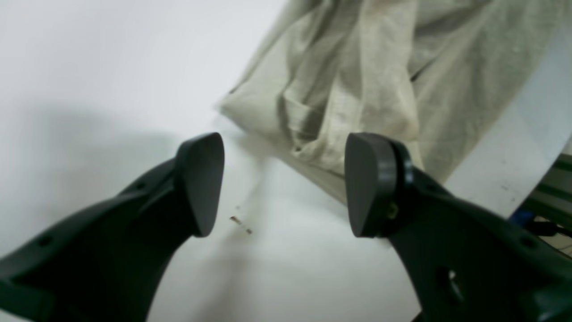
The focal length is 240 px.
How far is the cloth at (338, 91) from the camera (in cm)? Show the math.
True size ~ 22.9 cm
Edge pixels: (231, 91), (517, 91)
Apparent size = 517 - 231 = 286 px
Depth = focal length * true size / apparent size = 240 * 22.9 / 286 = 19.2 cm
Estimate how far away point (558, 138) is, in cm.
20.3
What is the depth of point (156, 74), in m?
0.191
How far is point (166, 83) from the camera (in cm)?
19.2
